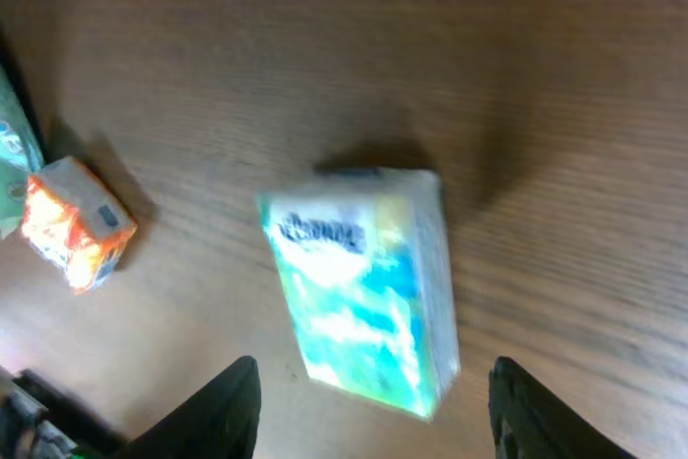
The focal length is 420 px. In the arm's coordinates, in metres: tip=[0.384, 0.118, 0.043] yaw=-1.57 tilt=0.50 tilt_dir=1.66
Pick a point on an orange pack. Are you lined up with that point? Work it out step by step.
Orange pack: at (79, 227)
Where the gripper would land: (404, 327)
Offset right in the picture ≈ -0.185 m
Offset up in the picture ≈ -0.021 m, after correcting for the viewing angle (in raw pixels, the point is above the landing spot)
Picture right, in the arm's axes = (cos(yaw), sin(yaw)) = (cos(-1.57), sin(-1.57)) = (0.001, -1.000)
Picture up, in the arm's axes = (-sin(yaw), cos(yaw)) = (1.000, 0.001)
Move = offset right × picture right + offset up × picture up = -0.185 × (0.001, -1.000) + (-0.021) × (1.000, 0.001) = (-0.021, 0.185) m
New position = tip + move = (0.384, 0.118) + (-0.021, 0.185) = (0.363, 0.303) m
Length of the move = √((-0.021)² + 0.185²) = 0.186 m
Lined up (within 0.02 m)? 0.186 ≥ 0.02, so no
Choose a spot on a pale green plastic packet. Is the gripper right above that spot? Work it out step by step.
Pale green plastic packet: at (3, 152)
Where the gripper would land: (404, 327)
Offset right in the picture ≈ -0.246 m
Offset up in the picture ≈ 0.009 m
Picture right, in the arm's axes = (cos(yaw), sin(yaw)) = (cos(-1.57), sin(-1.57)) = (0.001, -1.000)
Picture up, in the arm's axes = (-sin(yaw), cos(yaw)) = (1.000, 0.001)
Move = offset right × picture right + offset up × picture up = -0.246 × (0.001, -1.000) + 0.009 × (1.000, 0.001) = (0.009, 0.246) m
New position = tip + move = (0.384, 0.118) + (0.009, 0.246) = (0.393, 0.364) m
Length of the move = √(0.009² + 0.246²) = 0.246 m
Lined up (within 0.02 m)? 0.246 ≥ 0.02, so no
